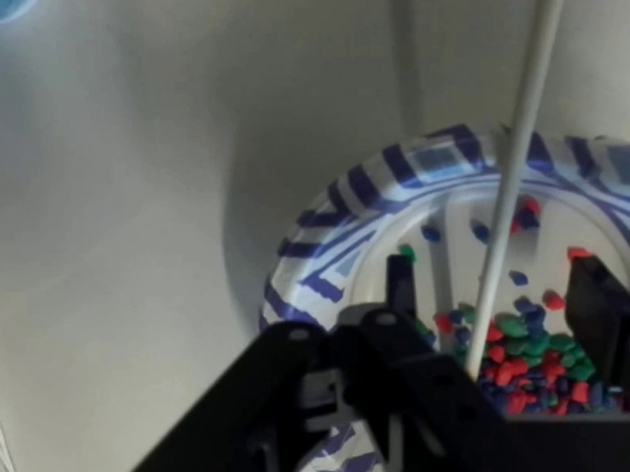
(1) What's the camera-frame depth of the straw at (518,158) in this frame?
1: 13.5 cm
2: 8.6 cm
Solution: 1: 13.5 cm
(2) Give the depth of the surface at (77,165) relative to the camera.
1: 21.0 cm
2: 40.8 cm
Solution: 1: 21.0 cm
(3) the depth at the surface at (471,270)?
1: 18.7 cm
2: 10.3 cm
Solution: 1: 18.7 cm
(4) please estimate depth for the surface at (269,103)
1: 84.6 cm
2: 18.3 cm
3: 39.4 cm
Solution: 2: 18.3 cm
